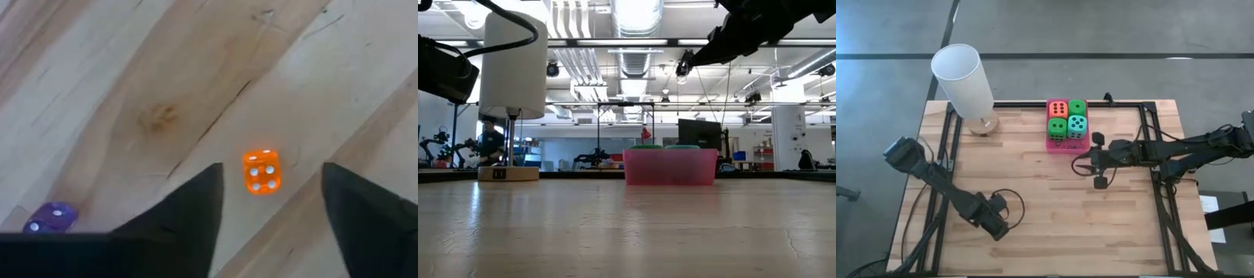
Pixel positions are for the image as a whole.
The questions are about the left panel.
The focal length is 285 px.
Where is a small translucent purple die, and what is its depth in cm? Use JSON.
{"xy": [51, 219], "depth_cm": 12.1}
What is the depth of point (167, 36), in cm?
10.9
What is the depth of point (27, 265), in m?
0.036
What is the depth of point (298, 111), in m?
0.119
